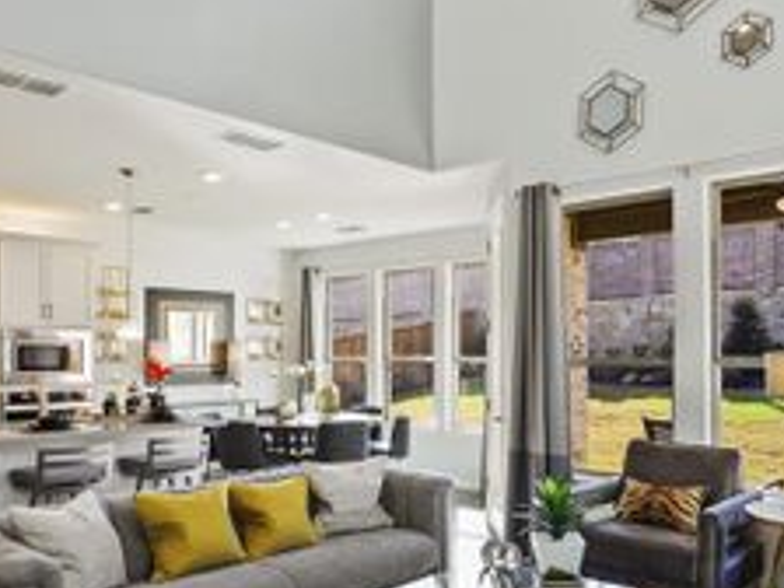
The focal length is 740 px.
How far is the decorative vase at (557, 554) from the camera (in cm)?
410.5
